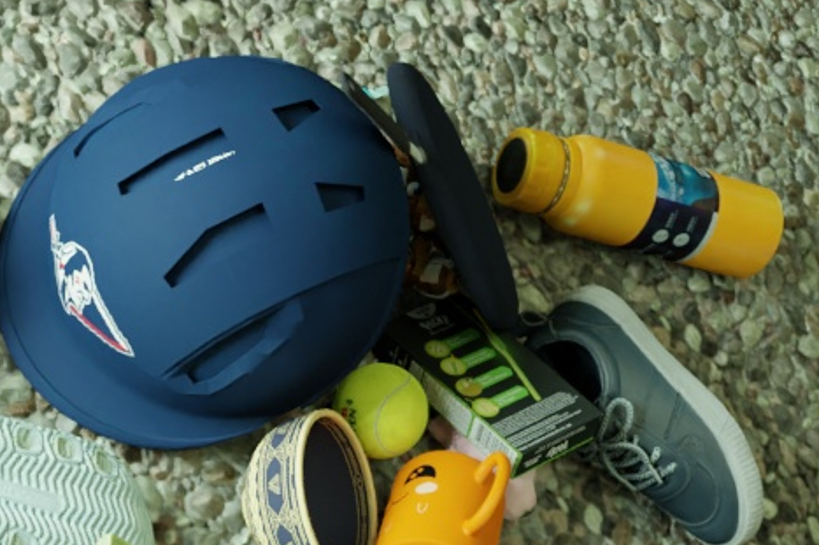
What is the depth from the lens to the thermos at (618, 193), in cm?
125.9
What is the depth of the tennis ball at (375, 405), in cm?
109.4
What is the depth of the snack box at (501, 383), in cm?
112.3
